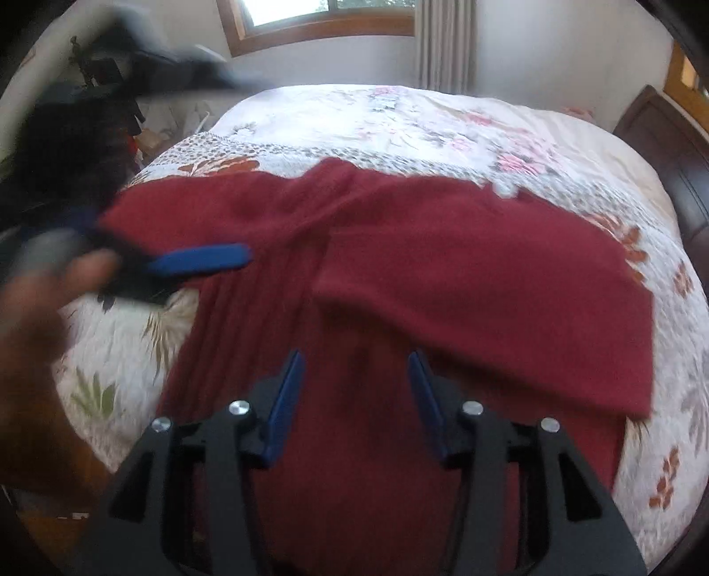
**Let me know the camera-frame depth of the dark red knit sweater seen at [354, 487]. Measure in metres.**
0.143

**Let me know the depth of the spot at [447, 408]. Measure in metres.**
0.081

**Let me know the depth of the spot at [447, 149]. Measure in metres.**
0.671

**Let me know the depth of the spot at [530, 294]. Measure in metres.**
0.185

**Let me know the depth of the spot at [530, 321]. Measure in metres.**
0.176

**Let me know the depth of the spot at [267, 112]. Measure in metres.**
0.991

